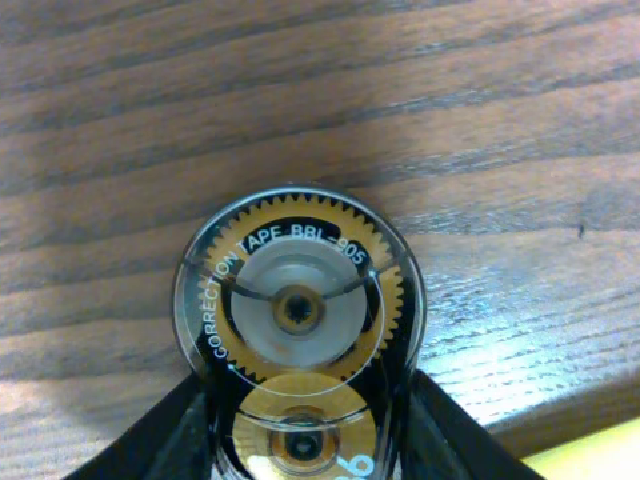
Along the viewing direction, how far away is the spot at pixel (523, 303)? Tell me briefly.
About 9.5 cm.

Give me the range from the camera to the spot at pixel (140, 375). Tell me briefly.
The depth is 9.8 cm.

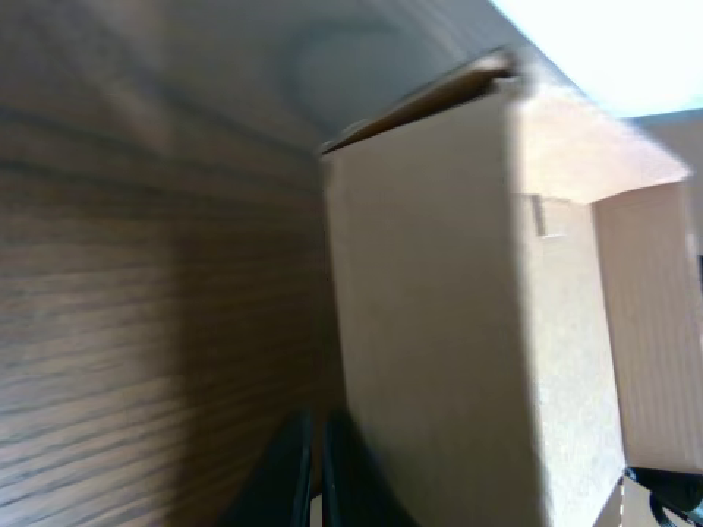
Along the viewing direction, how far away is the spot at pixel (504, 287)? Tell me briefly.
About 8.8 cm.

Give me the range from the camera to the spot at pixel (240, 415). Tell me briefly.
The depth is 18.1 cm.

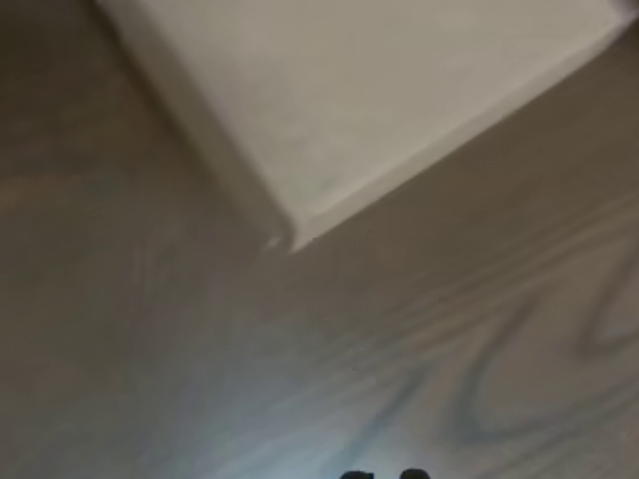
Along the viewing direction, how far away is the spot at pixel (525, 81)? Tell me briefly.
About 27.6 cm.

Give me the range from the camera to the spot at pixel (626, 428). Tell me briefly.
The depth is 37.8 cm.

